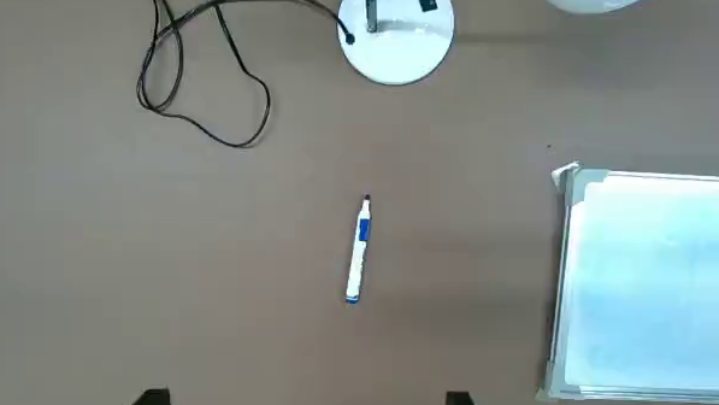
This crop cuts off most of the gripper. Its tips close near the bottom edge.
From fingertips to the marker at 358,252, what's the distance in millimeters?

From the fingertips, the distance to the marker at 358,252 comes to 439 millimetres.

